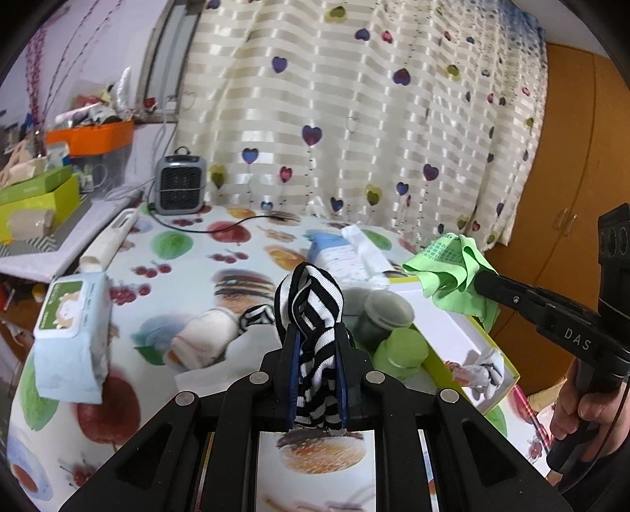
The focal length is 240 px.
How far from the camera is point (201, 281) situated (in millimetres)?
334

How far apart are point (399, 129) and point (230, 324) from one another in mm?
722

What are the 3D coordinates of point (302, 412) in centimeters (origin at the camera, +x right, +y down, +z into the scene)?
(-0.5, 6.8, 9.9)

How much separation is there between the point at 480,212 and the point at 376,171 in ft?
1.80

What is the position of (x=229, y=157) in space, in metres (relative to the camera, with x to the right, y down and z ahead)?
(-0.232, -0.300, 0.585)

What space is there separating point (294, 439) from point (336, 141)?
710mm

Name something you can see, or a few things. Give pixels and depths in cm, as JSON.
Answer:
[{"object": "grey heater", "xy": [179, 189], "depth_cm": 44.2}, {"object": "open white box", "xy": [445, 331], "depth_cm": 37.6}, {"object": "black-and-white striped sock", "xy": [309, 305], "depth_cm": 11.6}, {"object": "rolled cream sock", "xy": [205, 339], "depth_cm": 21.2}, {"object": "tissue pack", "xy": [339, 256], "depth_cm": 36.3}]

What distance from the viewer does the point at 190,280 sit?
1.080ft

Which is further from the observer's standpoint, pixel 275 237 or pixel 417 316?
pixel 275 237

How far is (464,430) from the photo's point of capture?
0.163ft

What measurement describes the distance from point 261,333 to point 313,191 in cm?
62.5

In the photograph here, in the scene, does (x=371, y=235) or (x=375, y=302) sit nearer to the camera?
(x=375, y=302)

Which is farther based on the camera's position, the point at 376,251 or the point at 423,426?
the point at 376,251

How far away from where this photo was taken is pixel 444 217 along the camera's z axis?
34.76 inches

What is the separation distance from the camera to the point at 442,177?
781 millimetres

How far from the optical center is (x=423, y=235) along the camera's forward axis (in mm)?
928

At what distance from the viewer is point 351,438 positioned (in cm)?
20.0

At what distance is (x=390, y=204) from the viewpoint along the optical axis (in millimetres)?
786
